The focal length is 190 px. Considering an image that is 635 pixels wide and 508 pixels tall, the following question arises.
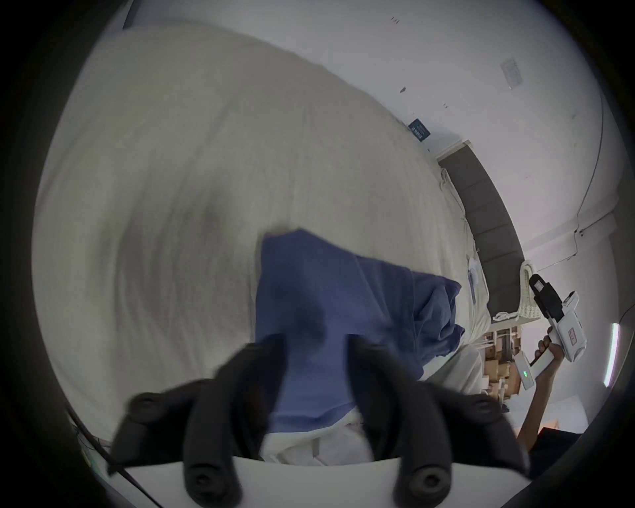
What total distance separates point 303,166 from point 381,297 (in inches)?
8.05

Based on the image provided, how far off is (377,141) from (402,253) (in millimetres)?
333

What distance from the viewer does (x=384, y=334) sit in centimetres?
22.5

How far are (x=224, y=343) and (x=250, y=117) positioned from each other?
0.270 meters

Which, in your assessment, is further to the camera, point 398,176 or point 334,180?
point 398,176

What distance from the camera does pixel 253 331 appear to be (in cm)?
13.9

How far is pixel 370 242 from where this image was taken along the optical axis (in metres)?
0.267

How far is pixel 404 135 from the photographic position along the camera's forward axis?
0.736 metres

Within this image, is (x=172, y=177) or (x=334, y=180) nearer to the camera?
(x=172, y=177)

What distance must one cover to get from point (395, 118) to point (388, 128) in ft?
1.251

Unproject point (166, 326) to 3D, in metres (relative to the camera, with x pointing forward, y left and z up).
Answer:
(0.099, 0.109, -0.052)

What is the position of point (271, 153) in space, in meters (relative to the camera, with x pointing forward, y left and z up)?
(0.206, 0.058, 0.124)

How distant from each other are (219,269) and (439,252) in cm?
53.1

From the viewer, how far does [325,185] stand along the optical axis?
24.5 cm

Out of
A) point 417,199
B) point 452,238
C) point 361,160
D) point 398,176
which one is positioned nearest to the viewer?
point 361,160

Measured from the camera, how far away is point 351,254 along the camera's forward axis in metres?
0.225

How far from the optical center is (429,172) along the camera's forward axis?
738mm

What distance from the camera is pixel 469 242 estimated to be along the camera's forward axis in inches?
29.95

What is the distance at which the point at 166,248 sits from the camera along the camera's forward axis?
11.5 centimetres

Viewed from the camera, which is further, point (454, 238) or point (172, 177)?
point (454, 238)

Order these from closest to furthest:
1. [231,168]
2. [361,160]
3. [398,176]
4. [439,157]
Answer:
[231,168] → [361,160] → [398,176] → [439,157]

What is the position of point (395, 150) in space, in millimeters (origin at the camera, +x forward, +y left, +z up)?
(509, -245, 331)

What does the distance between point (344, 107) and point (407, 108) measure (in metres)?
0.787
